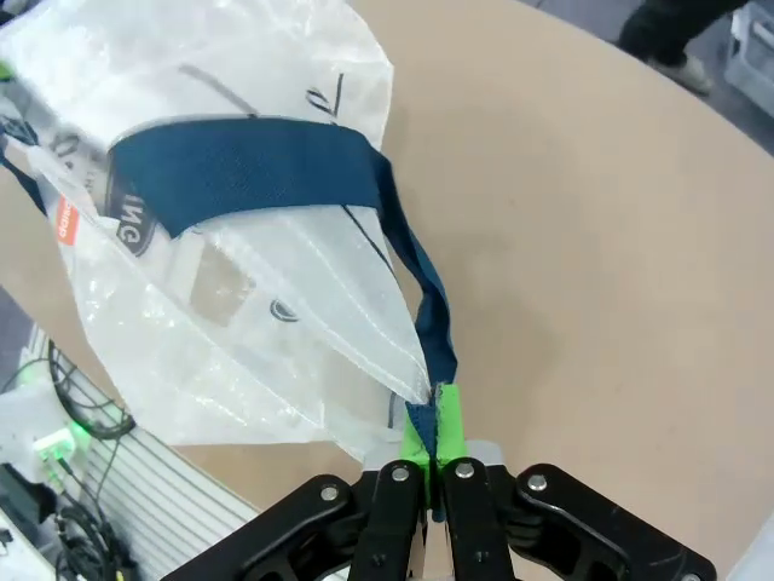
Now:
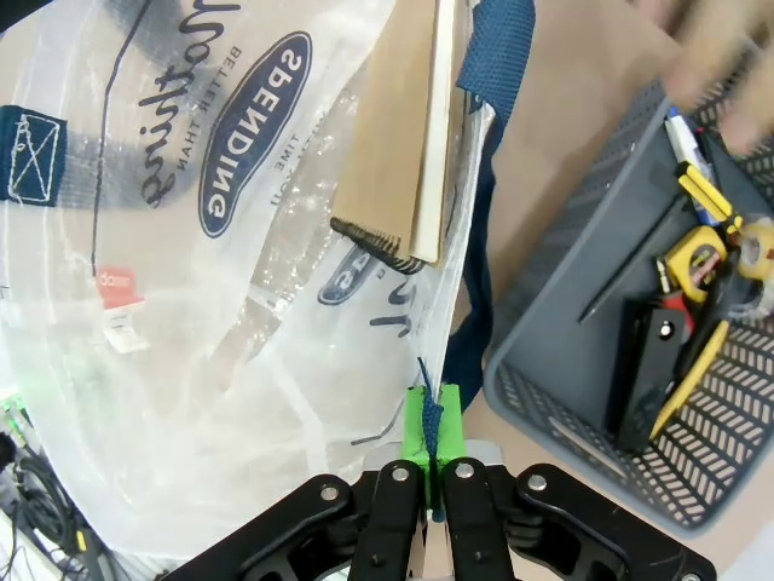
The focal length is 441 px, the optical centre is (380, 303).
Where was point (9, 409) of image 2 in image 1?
[46, 459]
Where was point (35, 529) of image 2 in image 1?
[78, 575]
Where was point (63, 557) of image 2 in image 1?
out of view
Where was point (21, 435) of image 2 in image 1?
[59, 483]
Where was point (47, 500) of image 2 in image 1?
[89, 546]
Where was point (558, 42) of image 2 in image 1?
[475, 64]
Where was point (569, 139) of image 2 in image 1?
[494, 146]
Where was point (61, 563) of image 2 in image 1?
out of view
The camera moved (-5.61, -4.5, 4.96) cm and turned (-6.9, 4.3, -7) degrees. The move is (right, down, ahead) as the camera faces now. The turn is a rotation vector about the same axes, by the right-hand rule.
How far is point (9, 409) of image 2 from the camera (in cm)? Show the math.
Same point in image 1: (46, 459)
Lens distortion: too large to triangulate
Depth ≈ 54.6 cm
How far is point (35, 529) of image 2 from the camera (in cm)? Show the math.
Same point in image 1: (78, 575)
Lens distortion: too large to triangulate
Depth ≈ 64.9 cm
